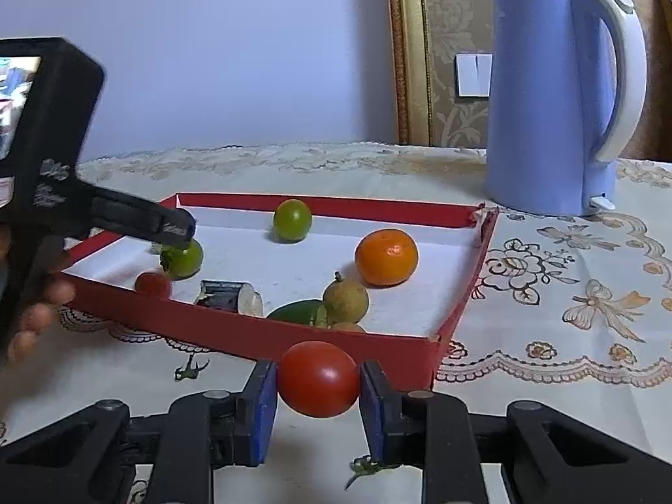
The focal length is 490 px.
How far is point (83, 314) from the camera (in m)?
0.345
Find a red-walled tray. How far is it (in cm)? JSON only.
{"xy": [411, 360], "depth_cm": 22.9}
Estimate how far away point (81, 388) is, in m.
0.261
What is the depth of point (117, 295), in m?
0.309
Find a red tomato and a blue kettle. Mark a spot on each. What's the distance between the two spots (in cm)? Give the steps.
Red tomato: pixel (317, 375), depth ~ 12.8 cm
Blue kettle: pixel (563, 121), depth ~ 40.8 cm
Offset across the image ~ 28.2 cm
Depth offset = 40.8 - 12.8 = 28.0 cm
Total distance = sqrt(offset across the image**2 + depth offset**2) = sqrt(28.2**2 + 28.0**2) = 39.7 cm
